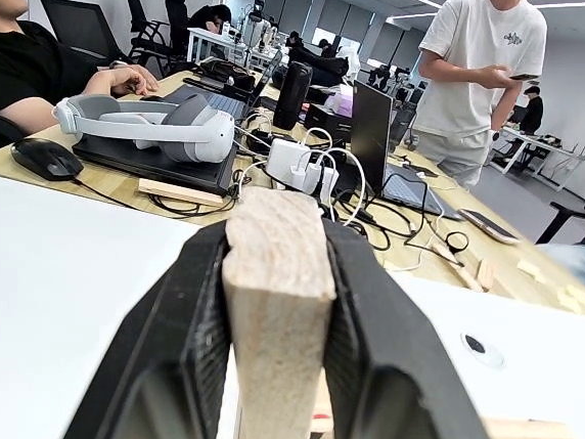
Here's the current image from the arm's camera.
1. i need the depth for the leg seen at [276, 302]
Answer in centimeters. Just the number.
6.3
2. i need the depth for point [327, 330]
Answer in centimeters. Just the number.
6.6
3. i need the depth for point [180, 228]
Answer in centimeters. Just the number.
44.3
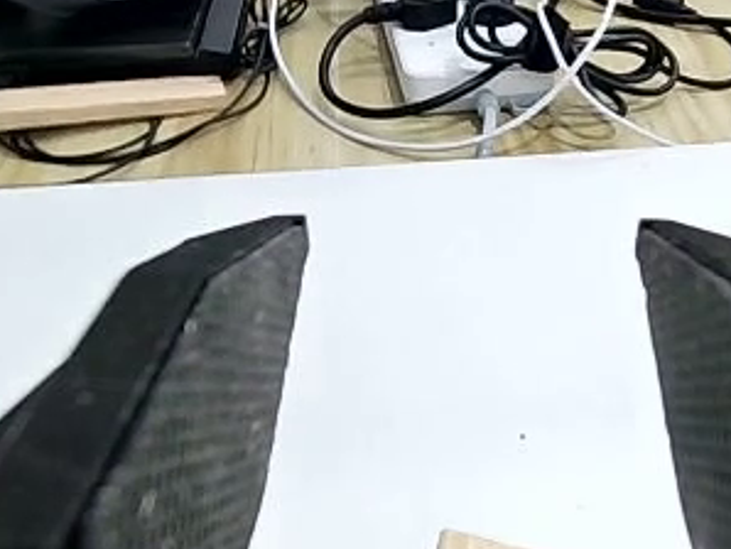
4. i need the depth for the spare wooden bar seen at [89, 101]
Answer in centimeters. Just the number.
39.6
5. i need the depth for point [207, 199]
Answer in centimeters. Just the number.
34.0
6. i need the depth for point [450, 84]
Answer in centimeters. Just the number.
38.0
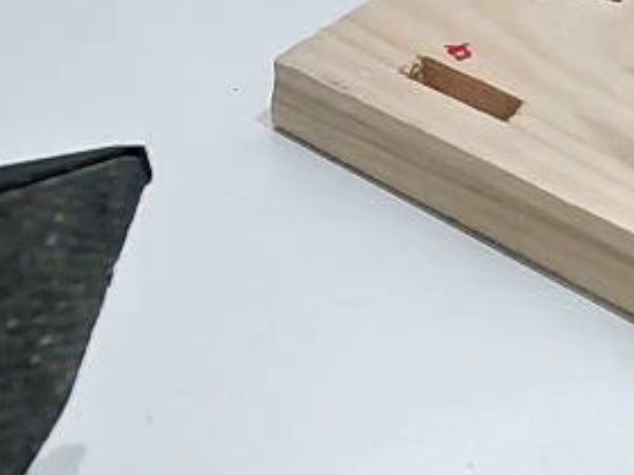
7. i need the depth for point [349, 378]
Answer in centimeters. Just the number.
17.0
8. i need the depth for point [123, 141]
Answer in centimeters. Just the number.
22.8
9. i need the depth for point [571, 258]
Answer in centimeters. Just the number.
17.3
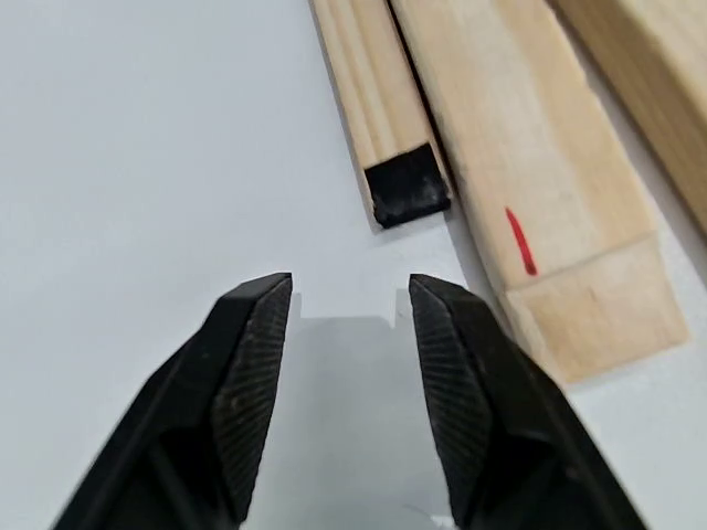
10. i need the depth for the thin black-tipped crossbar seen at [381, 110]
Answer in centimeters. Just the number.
12.5
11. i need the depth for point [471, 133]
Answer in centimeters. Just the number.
10.7
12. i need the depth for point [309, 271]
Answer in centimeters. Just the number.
13.0
